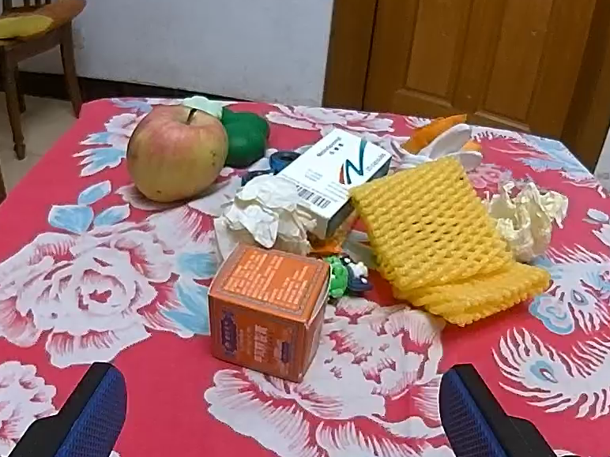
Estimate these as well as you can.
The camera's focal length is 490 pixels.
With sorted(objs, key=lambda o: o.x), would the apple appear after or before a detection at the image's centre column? before
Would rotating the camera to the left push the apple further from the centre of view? no
